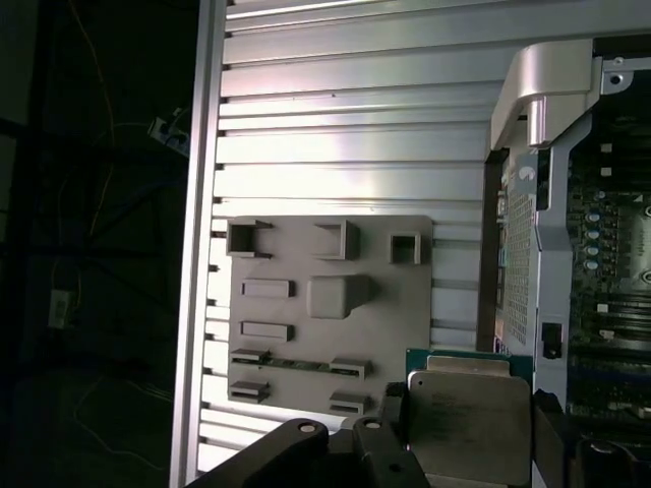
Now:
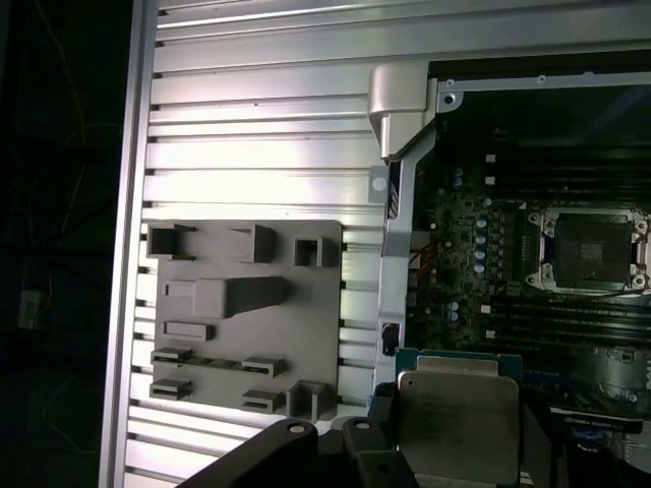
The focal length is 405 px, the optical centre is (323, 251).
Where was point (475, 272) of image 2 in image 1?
[586, 269]
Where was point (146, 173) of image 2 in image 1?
[216, 168]
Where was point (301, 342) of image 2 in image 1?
[390, 343]
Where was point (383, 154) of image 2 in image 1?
[533, 141]
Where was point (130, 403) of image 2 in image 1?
[202, 405]
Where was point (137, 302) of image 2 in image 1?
[208, 301]
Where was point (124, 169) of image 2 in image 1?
[193, 163]
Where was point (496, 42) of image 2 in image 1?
[604, 24]
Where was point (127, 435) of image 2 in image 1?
[199, 439]
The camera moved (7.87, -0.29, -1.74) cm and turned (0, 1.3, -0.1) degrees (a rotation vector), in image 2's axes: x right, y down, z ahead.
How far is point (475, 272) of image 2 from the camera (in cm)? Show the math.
Match in image 1: (586, 269)
Lens distortion: small
With the camera's turn undone = (586, 269) rotated by (0, -1.3, 0.1) degrees = (573, 269)
Shift in x = 573 - 475 = 98 px
Pixels from centre = 573 - 323 = 250 px
Depth = (focal length · move right - pixels from centre · move ahead) / shift = (405 · 7.87 - 250 · (-1.74)) / 98 = (3187.35 - (-435)) / 98 = 3622.35 / 98 = 37.0 cm
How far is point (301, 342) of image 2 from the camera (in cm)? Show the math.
Match in image 1: (390, 343)
Lens distortion: small
With the camera's turn undone = (390, 343) rotated by (0, -1.3, 0.1) degrees = (380, 343)
Shift in x = 380 - 301 = 79 px
Pixels from centre = 380 - 323 = 57 px
Depth = (focal length · move right - pixels from centre · move ahead) / shift = (405 · 7.87 - 57 · (-1.74)) / 79 = (3187.35 - (-99.18)) / 79 = 3286.53 / 79 = 41.6 cm
